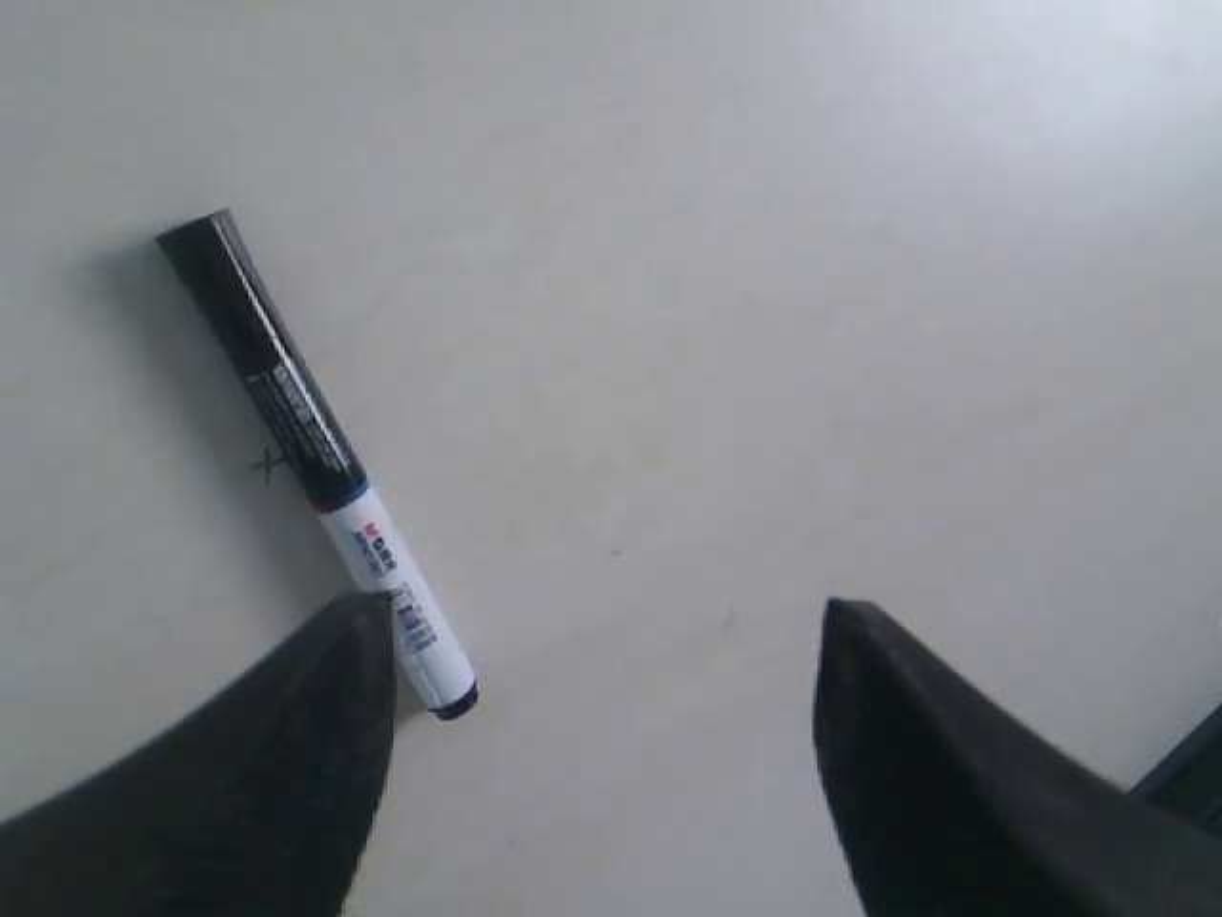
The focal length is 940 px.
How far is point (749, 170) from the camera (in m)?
0.292
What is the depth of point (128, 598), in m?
0.228
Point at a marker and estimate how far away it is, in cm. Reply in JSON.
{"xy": [317, 461], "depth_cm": 23.0}
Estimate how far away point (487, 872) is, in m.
0.281
